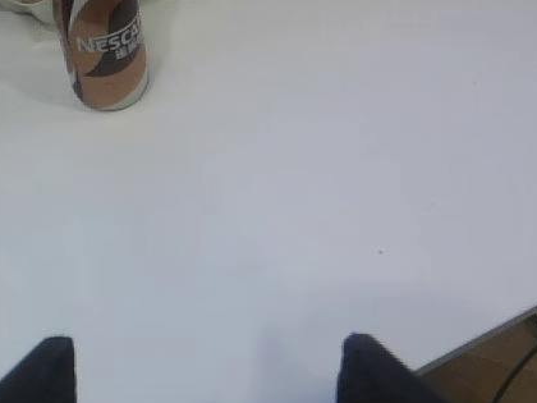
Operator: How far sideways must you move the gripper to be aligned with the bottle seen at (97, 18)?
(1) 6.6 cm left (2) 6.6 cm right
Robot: 1
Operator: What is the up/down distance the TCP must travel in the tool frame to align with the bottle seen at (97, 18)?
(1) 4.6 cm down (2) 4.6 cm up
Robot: 2
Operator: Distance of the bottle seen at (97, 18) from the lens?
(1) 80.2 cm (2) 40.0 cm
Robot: 2
